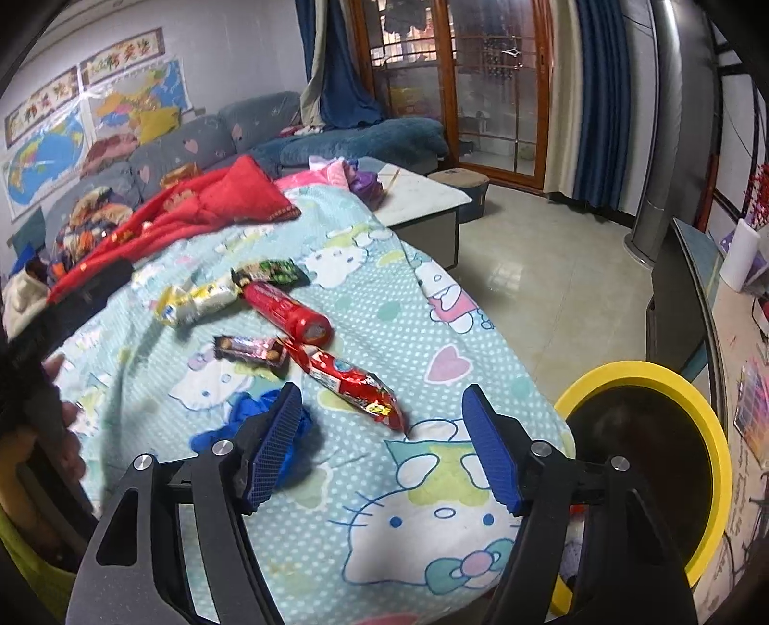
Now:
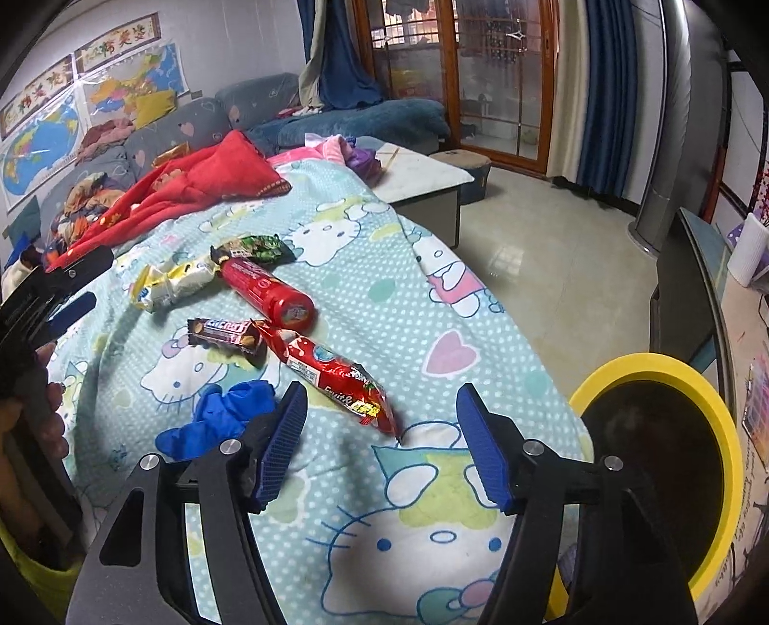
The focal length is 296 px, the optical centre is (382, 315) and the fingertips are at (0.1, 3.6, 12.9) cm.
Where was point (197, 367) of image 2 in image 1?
[224, 378]
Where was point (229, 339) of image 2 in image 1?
[255, 353]
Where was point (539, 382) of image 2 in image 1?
[524, 387]
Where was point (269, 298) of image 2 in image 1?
[292, 318]
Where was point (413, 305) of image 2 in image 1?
[416, 323]
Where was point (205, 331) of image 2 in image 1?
[232, 347]
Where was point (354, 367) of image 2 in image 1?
[368, 375]
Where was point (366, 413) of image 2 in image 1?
[380, 413]
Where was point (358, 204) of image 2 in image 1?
[365, 231]
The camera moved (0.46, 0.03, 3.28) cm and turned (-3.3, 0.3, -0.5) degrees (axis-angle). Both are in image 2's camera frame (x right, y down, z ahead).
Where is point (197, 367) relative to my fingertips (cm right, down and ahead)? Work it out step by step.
In image 1: (224, 378)
Lens distortion: too large to triangulate
Estimated depth: about 18.4 cm
Right of the camera: about -13.6 cm
Down from the camera: about 3.8 cm
Offset = (right, down, depth) - fingertips = (-13.6, 3.8, 18.4) - (0.1, 3.6, 12.9) = (-13.7, 0.2, 5.5) cm
Between the fingers? no
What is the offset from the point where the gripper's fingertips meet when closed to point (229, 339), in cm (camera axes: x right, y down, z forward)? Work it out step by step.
In image 1: (255, 353)
Lens distortion: too large to triangulate
Estimated depth: about 18.2 cm
Right of the camera: about -10.4 cm
Down from the camera: about 1.6 cm
Offset = (right, down, depth) - fingertips = (-10.4, 1.6, 18.2) - (0.1, 3.6, 12.9) = (-10.5, -2.0, 5.3) cm
Between the fingers? no
